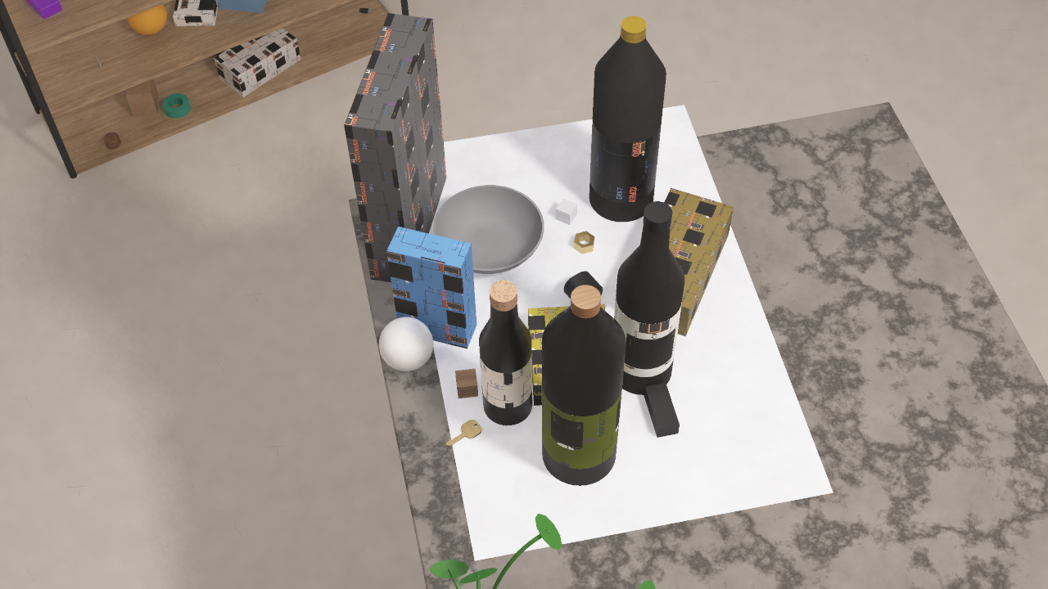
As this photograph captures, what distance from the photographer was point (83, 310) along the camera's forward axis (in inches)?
102.43

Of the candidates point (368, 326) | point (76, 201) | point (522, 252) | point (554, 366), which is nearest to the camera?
point (554, 366)

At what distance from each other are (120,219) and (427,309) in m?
1.359

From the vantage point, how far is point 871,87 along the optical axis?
115.97 inches

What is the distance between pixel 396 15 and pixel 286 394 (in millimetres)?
1072

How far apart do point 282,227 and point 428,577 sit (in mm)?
1393

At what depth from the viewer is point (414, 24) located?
158.3 cm

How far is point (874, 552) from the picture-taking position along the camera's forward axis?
1.478 m

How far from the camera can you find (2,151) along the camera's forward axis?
2.860 m

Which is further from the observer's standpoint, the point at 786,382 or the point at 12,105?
the point at 12,105

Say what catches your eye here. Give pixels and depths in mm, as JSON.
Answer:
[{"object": "nut", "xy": [584, 238], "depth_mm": 1747}, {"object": "box", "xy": [397, 137], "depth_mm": 1508}]

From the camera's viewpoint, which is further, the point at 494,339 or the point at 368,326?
the point at 368,326

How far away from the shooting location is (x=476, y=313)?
1.682 meters

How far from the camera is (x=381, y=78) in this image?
5.012ft

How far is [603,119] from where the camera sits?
163.2cm

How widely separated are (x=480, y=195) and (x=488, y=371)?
34.1 centimetres

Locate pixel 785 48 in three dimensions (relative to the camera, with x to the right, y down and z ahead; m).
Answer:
(0.602, -0.567, 3.025)

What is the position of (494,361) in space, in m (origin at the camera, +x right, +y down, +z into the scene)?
(-0.034, 0.076, 1.476)
